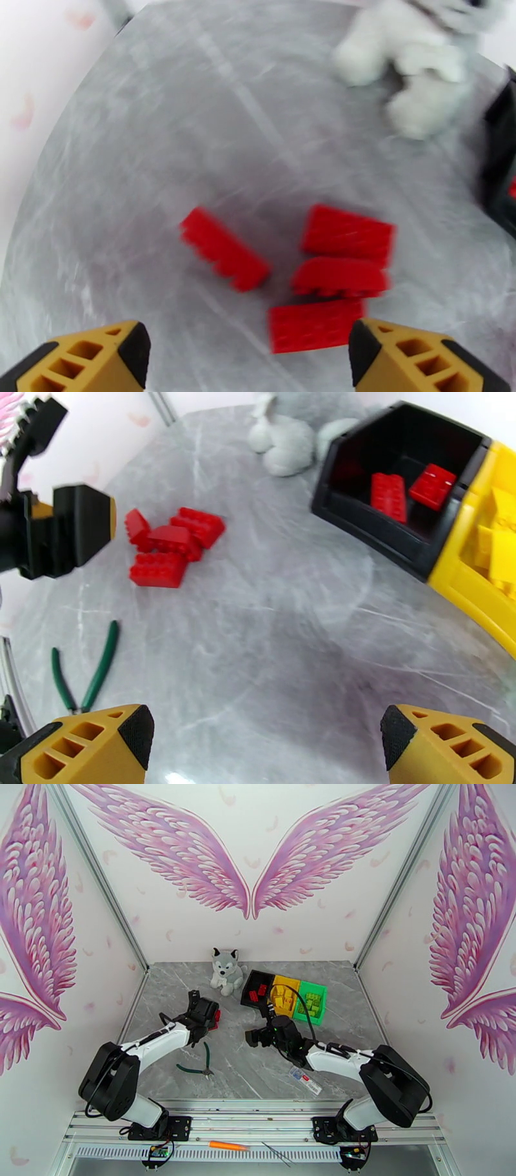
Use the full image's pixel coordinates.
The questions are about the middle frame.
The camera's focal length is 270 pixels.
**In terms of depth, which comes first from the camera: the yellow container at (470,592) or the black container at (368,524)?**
yellow container

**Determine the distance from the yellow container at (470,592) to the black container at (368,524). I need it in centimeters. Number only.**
9.5

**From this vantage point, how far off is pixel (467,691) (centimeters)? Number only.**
14.4

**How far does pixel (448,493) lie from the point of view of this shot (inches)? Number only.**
8.1

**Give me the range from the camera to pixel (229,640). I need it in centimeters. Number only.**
22.2

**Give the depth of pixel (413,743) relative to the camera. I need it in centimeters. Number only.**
6.6

